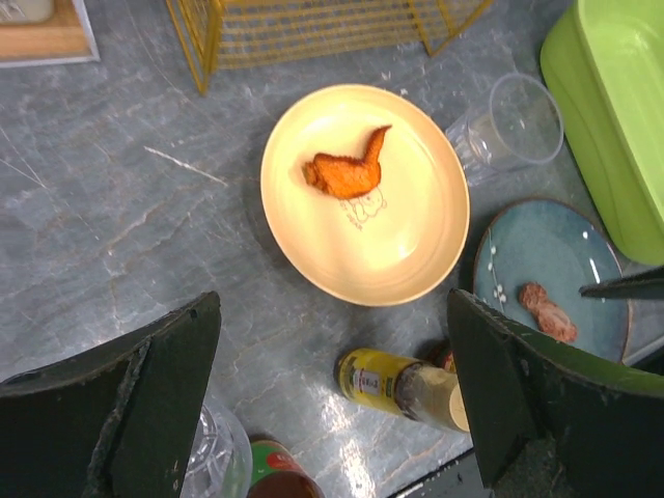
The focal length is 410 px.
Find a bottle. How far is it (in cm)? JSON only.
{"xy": [402, 386], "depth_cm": 24.4}
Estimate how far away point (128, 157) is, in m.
0.31
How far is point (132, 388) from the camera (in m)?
0.09
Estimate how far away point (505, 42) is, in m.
0.49
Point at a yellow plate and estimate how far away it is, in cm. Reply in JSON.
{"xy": [377, 249], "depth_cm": 37.2}
